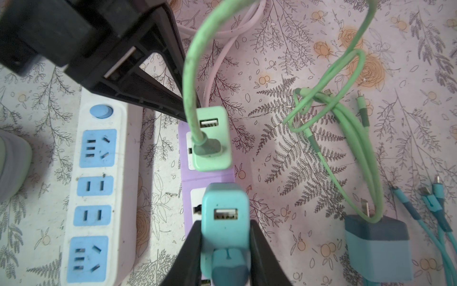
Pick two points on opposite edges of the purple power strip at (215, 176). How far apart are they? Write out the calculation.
Real size ≈ 4.8 cm
Edge pixels: (181, 178), (234, 175)
Size in the image = √((234 − 181)² + (178 − 175)²) = 53 px
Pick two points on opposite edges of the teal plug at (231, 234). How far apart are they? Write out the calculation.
Real size ≈ 2.4 cm
Edge pixels: (201, 234), (249, 234)
Size in the image = 249 − 201 = 48 px
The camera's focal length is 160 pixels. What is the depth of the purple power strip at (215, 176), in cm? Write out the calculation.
Distance = focal length × real size / size in the image = 160 × 4.8 / 53 = 14.5 cm
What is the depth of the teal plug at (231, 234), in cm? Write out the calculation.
Distance = focal length × real size / size in the image = 160 × 2.4 / 48 = 8.0 cm
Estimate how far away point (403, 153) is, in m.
0.176
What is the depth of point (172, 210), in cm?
17.1
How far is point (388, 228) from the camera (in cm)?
13.9
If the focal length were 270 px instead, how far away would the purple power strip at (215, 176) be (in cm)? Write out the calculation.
Distance = focal length × real size / size in the image = 270 × 4.8 / 53 = 24.5 cm
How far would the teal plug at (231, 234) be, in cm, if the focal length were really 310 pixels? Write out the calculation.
Distance = focal length × real size / size in the image = 310 × 2.4 / 48 = 15.5 cm
